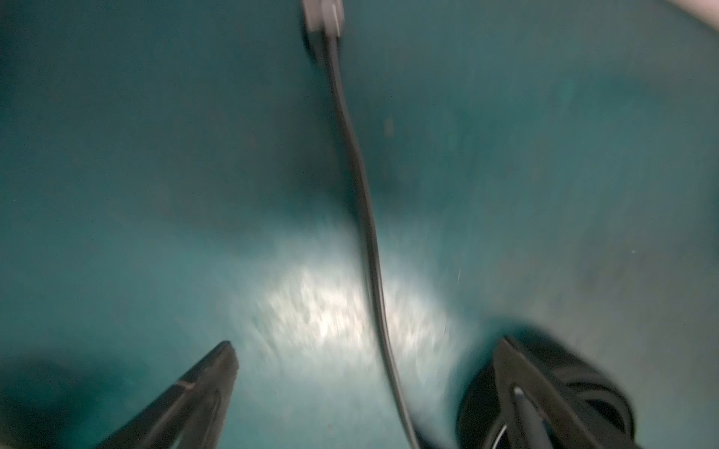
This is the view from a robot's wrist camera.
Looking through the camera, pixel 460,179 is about 6.3 inches away.
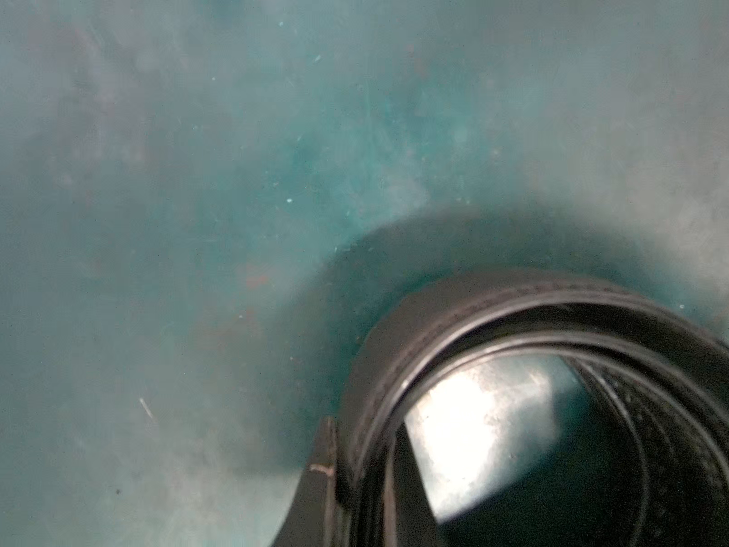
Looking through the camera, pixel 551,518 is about 4.3 inches away.
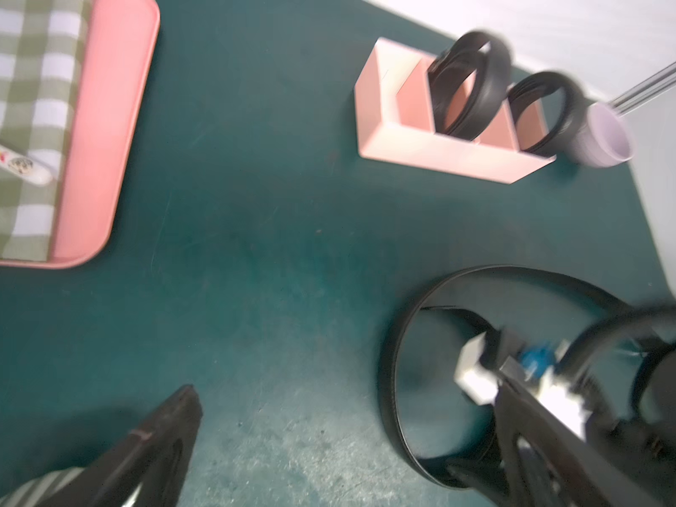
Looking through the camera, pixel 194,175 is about 11.7 inches away.
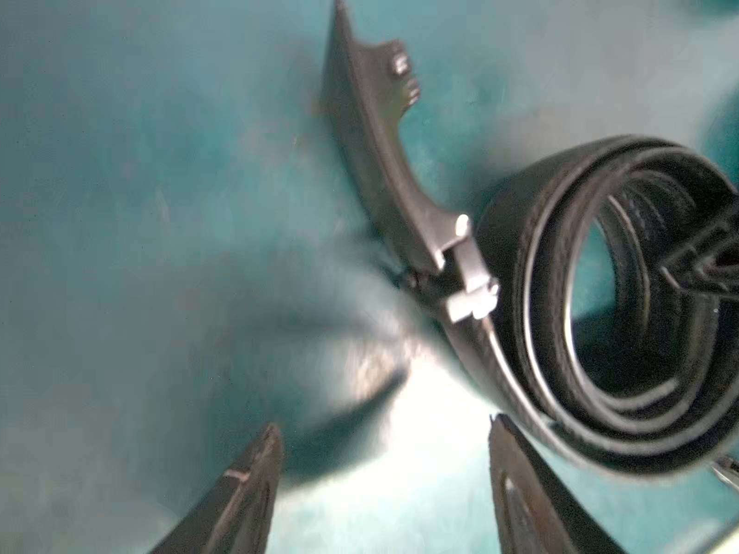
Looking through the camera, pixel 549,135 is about 5.3 inches away.
